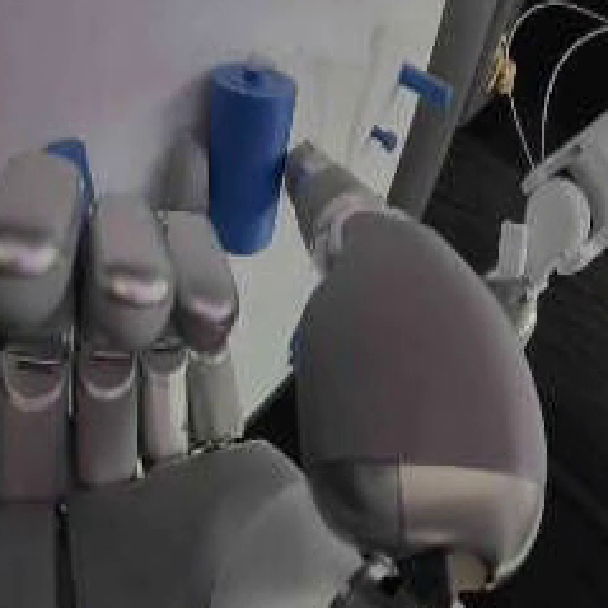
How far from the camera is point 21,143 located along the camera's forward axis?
0.071 metres

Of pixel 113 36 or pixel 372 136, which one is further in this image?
pixel 372 136

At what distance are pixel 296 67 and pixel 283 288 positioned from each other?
0.479 feet

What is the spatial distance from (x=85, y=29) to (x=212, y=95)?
0.164ft

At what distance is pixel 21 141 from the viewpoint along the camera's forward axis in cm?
7.0

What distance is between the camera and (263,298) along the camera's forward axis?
24.8cm

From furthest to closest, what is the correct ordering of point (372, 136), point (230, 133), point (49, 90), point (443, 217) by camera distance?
point (443, 217) → point (372, 136) → point (230, 133) → point (49, 90)

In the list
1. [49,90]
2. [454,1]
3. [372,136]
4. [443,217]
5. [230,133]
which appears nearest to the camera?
[49,90]

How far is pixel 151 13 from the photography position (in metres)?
0.084

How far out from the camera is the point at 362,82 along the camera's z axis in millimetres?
216

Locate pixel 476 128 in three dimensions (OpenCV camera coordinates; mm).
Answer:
(1537, -1150, 2631)

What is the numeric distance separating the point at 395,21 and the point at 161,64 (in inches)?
7.70

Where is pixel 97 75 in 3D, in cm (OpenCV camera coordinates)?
(-6.1, -5.5, 8.1)

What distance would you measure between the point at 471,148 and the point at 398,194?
233.2 cm

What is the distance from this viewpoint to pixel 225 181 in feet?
0.408

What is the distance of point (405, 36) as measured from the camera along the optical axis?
0.782 feet

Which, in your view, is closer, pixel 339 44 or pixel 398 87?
pixel 339 44

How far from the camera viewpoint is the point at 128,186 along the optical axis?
11.1cm

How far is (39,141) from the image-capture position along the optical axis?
75mm

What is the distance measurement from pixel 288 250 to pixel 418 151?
314mm

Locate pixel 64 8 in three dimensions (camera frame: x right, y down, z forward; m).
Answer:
(-0.063, -0.063, 0.062)

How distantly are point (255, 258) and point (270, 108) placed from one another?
10.9 cm

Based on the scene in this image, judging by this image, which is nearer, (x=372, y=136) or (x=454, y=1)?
(x=372, y=136)
